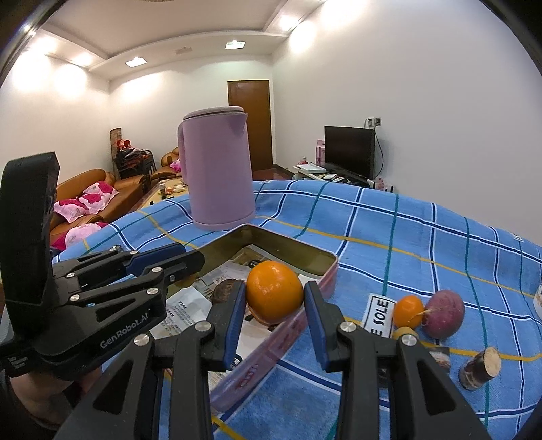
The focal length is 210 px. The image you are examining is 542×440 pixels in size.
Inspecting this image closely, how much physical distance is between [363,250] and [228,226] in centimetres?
24.6

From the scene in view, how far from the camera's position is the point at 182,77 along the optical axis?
3.015 m

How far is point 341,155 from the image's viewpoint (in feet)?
6.273

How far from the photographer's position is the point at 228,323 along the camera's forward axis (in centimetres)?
8.2

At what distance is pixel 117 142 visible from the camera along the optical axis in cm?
294.5

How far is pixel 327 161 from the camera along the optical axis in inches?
85.83

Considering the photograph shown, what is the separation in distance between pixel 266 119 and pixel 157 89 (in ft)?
8.106

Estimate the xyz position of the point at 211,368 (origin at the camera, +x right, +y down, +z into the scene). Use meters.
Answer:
(-0.024, 0.052, 0.065)

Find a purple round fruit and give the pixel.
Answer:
(444, 313)

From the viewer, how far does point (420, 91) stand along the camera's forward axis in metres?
0.937

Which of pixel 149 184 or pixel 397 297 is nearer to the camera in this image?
pixel 397 297

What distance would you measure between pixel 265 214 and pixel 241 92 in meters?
4.263

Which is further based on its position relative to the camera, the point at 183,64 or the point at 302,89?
the point at 183,64

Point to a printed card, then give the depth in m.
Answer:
(378, 313), 0.198 m

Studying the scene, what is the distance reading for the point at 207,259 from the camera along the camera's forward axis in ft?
0.866

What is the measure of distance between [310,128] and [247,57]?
2532mm

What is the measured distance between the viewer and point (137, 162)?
305.7 centimetres

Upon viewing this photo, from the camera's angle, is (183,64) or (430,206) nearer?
(430,206)

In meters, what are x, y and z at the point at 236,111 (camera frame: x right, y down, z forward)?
(-0.065, -0.217, 0.321)
